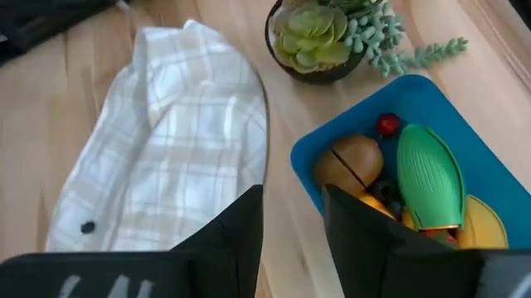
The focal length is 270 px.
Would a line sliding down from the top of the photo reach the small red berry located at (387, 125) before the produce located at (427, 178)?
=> Yes
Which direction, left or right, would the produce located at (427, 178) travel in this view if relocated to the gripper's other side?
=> Left
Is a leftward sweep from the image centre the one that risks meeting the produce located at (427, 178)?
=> No
